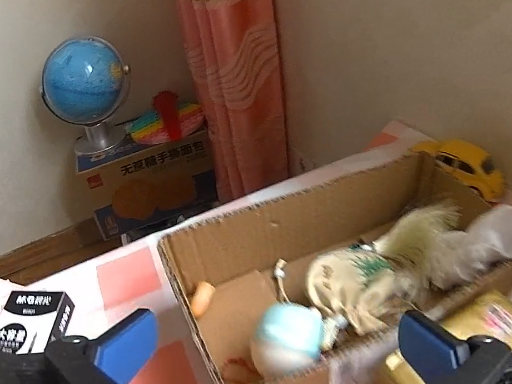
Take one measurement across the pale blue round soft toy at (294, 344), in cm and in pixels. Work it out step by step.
True span ≈ 4.1 cm
Endpoints: (253, 335), (321, 350)
Span in the image = √((321 - 253)² + (350 - 335)²) = 70 px
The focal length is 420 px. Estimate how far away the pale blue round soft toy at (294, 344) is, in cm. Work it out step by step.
Distance = focal length · true span / span in the image = 420 · 4.1 / 70 = 24.6 cm
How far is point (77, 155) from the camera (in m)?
0.95
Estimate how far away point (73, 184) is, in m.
1.12
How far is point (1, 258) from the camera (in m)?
1.11
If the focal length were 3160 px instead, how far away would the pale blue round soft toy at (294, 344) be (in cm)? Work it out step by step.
Distance = focal length · true span / span in the image = 3160 · 4.1 / 70 = 185.1 cm
